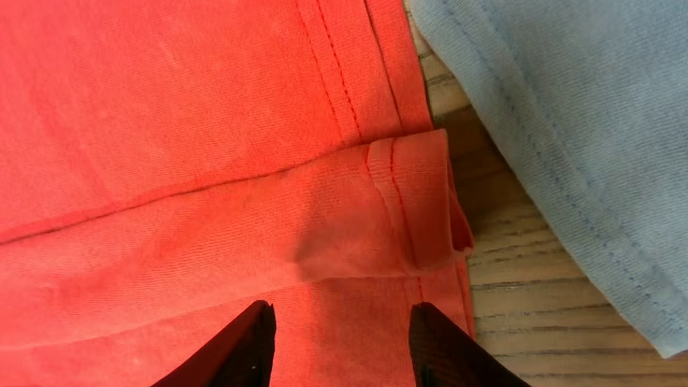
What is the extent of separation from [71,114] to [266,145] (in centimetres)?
8.0

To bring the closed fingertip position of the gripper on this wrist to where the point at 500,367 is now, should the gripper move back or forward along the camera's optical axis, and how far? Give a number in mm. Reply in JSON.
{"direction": "back", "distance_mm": 35}

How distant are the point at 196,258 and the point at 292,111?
6.2 cm

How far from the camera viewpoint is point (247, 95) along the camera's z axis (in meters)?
0.114

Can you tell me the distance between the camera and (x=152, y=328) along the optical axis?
0.497 feet

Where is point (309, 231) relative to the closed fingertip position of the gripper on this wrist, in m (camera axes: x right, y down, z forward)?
(-0.010, -0.022, 0.016)

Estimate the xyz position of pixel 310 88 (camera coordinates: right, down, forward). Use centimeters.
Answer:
(-1.0, -3.2, 10.8)

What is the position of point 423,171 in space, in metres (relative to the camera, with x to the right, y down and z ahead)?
(0.022, -0.006, 0.095)

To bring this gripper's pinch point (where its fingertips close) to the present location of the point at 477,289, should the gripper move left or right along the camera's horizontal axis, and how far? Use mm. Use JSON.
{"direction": "right", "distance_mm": 45}

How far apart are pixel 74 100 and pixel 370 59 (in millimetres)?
112

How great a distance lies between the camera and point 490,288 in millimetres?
113

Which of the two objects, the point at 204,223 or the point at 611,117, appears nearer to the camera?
the point at 611,117

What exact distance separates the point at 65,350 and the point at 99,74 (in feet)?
0.445

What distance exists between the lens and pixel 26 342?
6.38 inches

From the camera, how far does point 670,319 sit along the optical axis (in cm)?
9.6

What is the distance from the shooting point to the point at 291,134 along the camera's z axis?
11.4 cm

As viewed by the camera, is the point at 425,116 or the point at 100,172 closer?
the point at 425,116

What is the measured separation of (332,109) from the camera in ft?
0.355

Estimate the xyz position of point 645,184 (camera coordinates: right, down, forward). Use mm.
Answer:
(80, -2, 90)

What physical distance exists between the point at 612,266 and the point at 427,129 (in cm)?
6.5

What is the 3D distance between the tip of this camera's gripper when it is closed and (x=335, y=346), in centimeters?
4.5

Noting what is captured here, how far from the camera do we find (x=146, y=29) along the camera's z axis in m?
0.115

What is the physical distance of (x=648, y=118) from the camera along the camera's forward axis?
0.085 meters

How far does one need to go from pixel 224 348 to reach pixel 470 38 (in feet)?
0.309

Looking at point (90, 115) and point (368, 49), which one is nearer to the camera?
point (368, 49)
